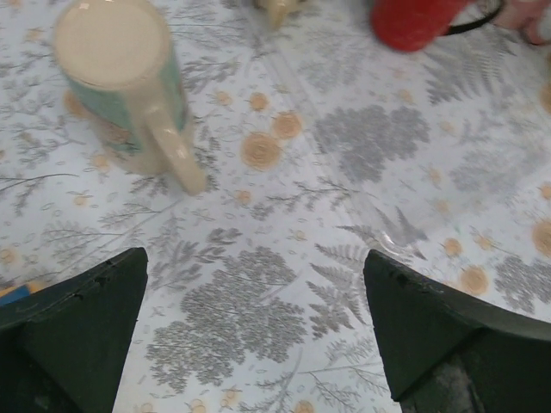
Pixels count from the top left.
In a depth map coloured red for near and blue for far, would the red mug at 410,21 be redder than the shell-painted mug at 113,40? no
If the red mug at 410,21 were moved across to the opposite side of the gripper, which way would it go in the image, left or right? left
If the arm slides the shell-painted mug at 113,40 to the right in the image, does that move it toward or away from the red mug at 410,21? toward
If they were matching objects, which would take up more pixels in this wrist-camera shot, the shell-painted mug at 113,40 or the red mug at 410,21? the shell-painted mug
